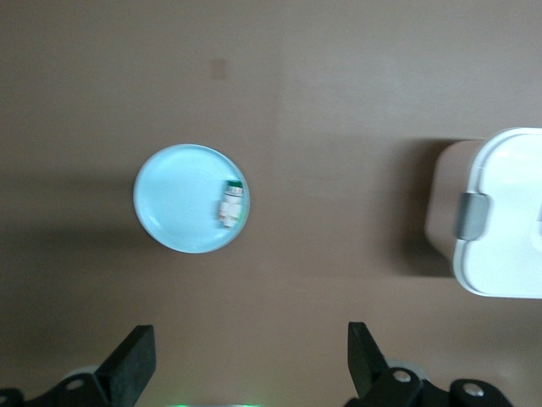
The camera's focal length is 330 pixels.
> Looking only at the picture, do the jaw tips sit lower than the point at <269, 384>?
no
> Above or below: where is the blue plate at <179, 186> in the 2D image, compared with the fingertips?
above
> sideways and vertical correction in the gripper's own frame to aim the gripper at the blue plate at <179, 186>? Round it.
15 cm left; 6 cm up
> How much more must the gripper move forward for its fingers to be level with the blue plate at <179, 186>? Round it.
roughly 40 cm
